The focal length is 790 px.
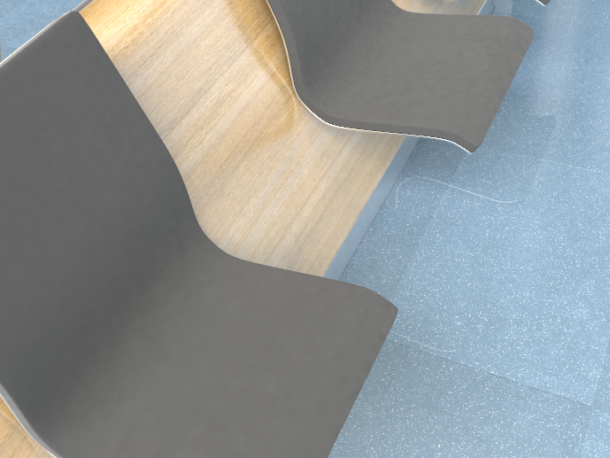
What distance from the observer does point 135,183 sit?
1330 mm

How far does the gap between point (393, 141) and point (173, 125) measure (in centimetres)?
87

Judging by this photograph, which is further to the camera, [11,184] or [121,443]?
[121,443]

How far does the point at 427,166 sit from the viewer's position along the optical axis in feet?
7.36

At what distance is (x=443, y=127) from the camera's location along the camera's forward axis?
5.62ft

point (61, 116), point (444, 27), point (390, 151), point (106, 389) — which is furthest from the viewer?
point (390, 151)

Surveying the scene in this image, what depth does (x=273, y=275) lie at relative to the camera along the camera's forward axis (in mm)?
1480

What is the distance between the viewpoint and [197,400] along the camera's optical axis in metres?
1.30

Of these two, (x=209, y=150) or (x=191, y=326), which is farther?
(x=209, y=150)

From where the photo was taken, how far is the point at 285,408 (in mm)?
1252

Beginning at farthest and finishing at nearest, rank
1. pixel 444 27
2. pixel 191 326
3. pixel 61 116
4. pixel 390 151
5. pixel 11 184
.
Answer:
pixel 390 151, pixel 444 27, pixel 191 326, pixel 61 116, pixel 11 184

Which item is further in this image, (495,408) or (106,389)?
(495,408)

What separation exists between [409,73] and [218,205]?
61 centimetres

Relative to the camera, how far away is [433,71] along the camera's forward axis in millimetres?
1881

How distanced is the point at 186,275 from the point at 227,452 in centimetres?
38

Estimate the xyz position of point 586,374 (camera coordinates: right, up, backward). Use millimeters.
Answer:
(606, -313, -1725)

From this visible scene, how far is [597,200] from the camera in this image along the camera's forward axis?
2092mm

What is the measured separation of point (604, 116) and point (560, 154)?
0.22 metres

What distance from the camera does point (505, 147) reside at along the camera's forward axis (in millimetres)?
2271

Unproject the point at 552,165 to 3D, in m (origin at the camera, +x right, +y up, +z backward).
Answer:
(0.69, 0.18, -2.20)

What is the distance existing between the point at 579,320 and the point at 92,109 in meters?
1.20

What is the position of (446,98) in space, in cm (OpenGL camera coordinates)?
(32, 30, -179)

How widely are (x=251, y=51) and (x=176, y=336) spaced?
659 millimetres
